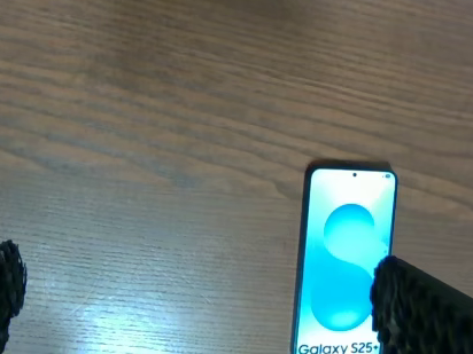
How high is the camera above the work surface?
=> 270 millimeters.
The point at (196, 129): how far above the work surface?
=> 0 millimeters.
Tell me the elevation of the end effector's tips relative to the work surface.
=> 177 millimeters.
